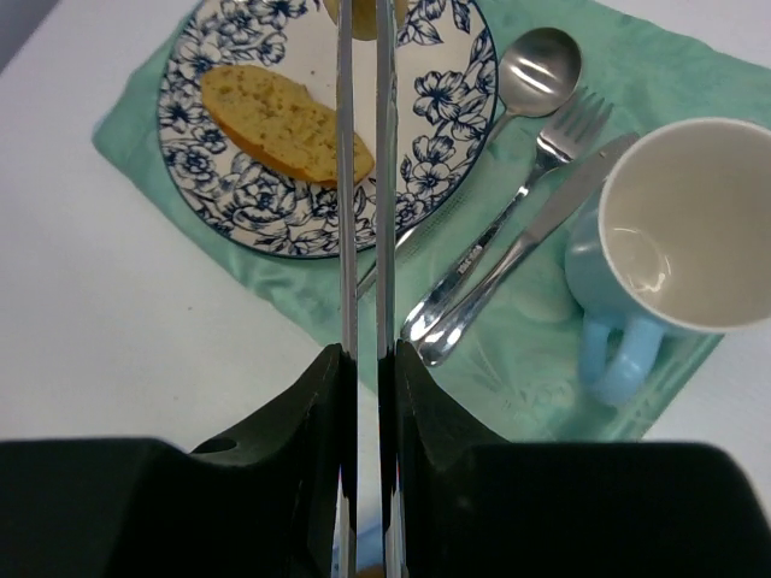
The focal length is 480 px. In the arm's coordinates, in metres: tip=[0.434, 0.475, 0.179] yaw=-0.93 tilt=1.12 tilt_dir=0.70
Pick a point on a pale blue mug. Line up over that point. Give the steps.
Pale blue mug: pixel (667, 258)
Where the gripper would land: (408, 380)
Error right in the image ≈ 0.149 m
Error up in the image ≈ 0.064 m
Image right, in the arm's axes = (cos(yaw), sin(yaw)) = (cos(-0.93), sin(-0.93)) = (0.598, -0.802)
Image up, in the arm's axes = (-sin(yaw), cos(yaw)) = (0.802, 0.598)
Move = error right × image right + error up × image up = 0.149 × (0.598, -0.802) + 0.064 × (0.802, 0.598) = (0.140, -0.081) m
Goal = tip + move = (0.434, 0.475) + (0.140, -0.081) = (0.574, 0.394) m
Length of the move = √(0.140² + (-0.081)²) = 0.162 m
Already lined up (within 0.02 m)? 0.162 ≥ 0.02, so no
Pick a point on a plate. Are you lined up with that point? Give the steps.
Plate: pixel (280, 216)
Where the gripper would land: (408, 380)
Error right in the image ≈ -0.077 m
Error up in the image ≈ 0.101 m
Image right, in the arm's axes = (cos(yaw), sin(yaw)) = (cos(-0.93), sin(-0.93)) = (0.598, -0.802)
Image up, in the arm's axes = (-sin(yaw), cos(yaw)) = (0.802, 0.598)
Move = error right × image right + error up × image up = -0.077 × (0.598, -0.802) + 0.101 × (0.802, 0.598) = (0.035, 0.122) m
Goal = tip + move = (0.434, 0.475) + (0.035, 0.122) = (0.469, 0.597) m
Length of the move = √(0.035² + 0.122²) = 0.127 m
Lined up (within 0.02 m)? 0.127 ≥ 0.02, so no
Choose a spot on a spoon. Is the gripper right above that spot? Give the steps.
Spoon: pixel (539, 69)
Where the gripper would land: (408, 380)
Error right in the image ≈ 0.084 m
Error up in the image ≈ 0.179 m
Image right, in the arm's axes = (cos(yaw), sin(yaw)) = (cos(-0.93), sin(-0.93)) = (0.598, -0.802)
Image up, in the arm's axes = (-sin(yaw), cos(yaw)) = (0.802, 0.598)
Move = error right × image right + error up × image up = 0.084 × (0.598, -0.802) + 0.179 × (0.802, 0.598) = (0.194, 0.040) m
Goal = tip + move = (0.434, 0.475) + (0.194, 0.040) = (0.628, 0.515) m
Length of the move = √(0.194² + 0.040²) = 0.198 m
Lined up (within 0.02 m)? 0.198 ≥ 0.02, so no
